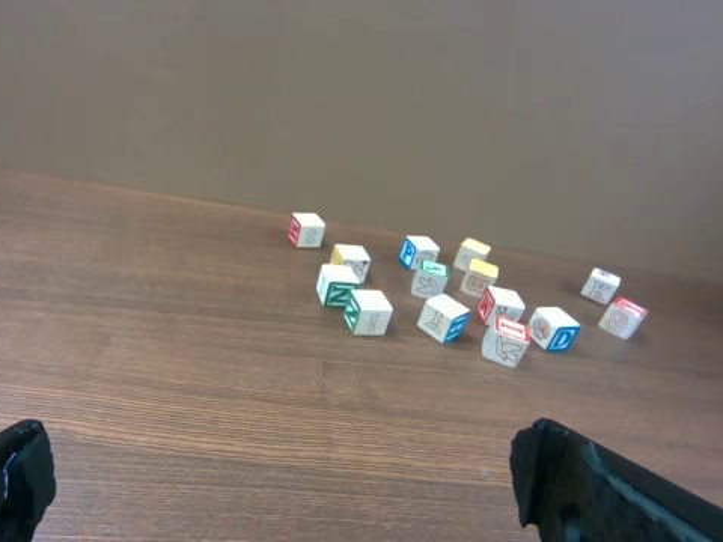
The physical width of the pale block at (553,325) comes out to 4.4 cm.
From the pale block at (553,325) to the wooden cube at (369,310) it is 18.4 cm.
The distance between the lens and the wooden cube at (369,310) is 41.7 cm.
